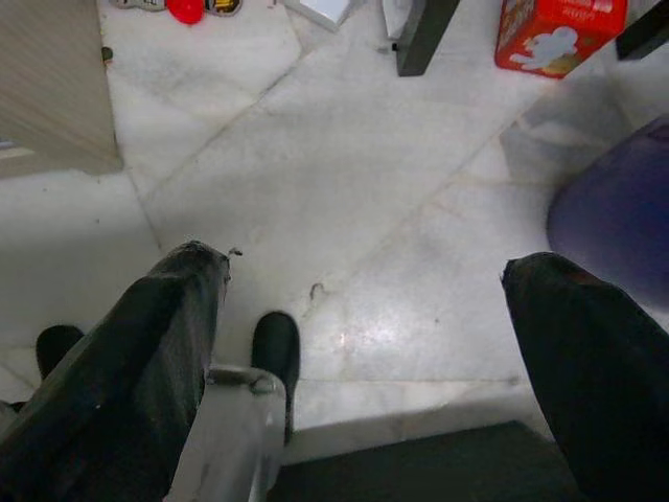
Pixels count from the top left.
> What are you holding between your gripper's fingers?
Nothing.
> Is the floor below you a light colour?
Yes, it is.
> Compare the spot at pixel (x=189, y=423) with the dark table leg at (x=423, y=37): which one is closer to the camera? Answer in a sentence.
The spot at pixel (x=189, y=423) sits closer.
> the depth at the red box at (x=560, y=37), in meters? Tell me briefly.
Depth: 0.58 meters.
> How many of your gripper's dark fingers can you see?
Two gripper fingers are visible.
